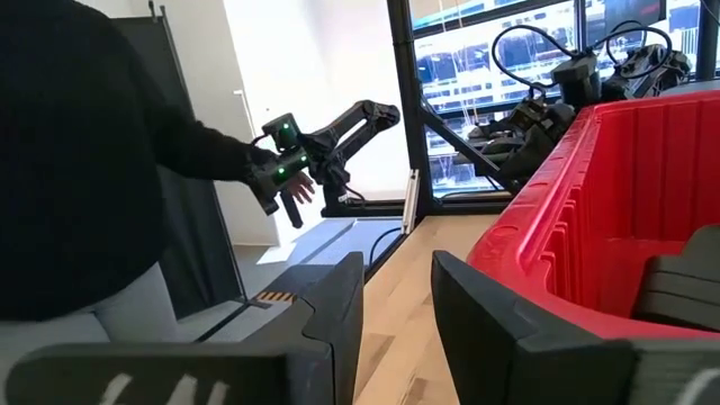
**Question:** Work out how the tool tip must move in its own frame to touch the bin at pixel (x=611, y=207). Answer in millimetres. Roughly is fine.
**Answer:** 279 mm right, 99 mm down and 304 mm forward

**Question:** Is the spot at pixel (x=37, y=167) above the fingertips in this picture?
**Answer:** yes

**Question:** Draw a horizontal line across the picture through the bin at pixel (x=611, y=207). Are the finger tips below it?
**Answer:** yes

